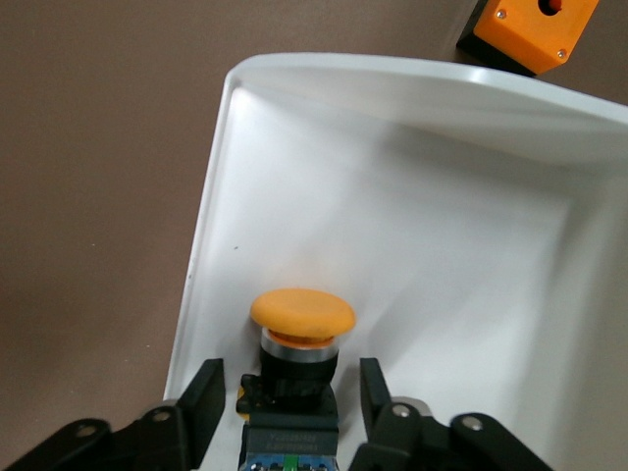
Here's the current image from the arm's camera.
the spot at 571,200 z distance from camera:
0.17 m
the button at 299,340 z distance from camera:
0.13 m
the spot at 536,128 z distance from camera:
0.13 m
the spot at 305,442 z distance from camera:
0.13 m
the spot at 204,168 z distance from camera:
0.35 m
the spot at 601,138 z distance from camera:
0.13 m
